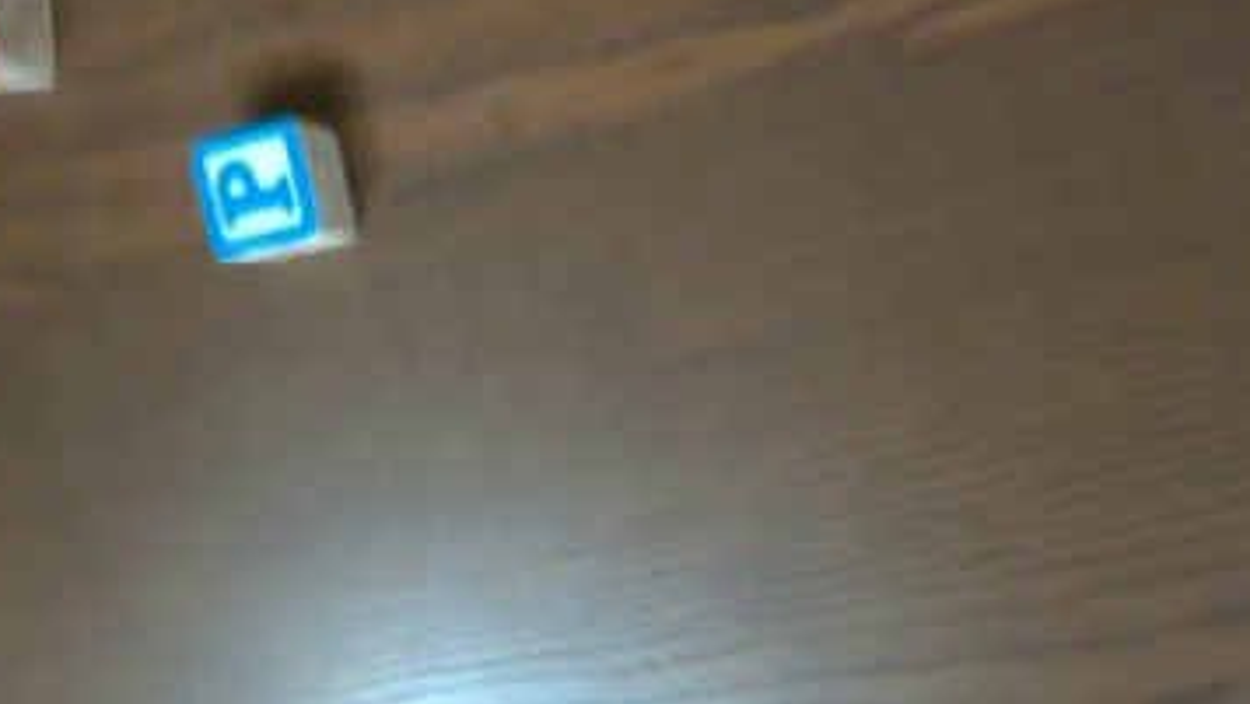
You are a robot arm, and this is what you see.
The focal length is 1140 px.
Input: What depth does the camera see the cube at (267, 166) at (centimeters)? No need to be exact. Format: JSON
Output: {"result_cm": 28}
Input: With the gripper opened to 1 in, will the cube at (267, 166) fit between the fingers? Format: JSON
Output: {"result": false}
